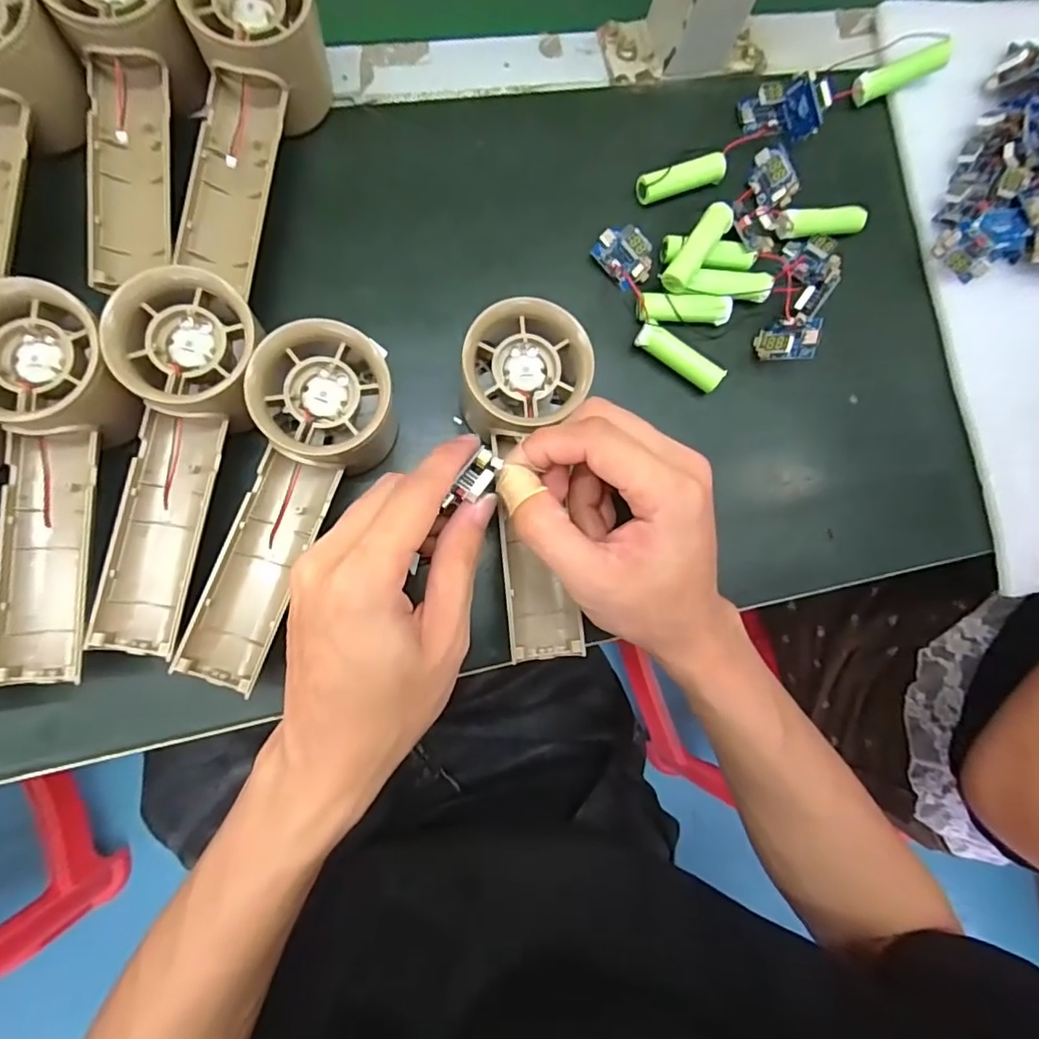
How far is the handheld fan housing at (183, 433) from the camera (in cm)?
23.4
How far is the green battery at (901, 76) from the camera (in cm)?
33.6
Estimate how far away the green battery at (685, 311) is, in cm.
30.8
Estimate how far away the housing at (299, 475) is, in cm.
25.2
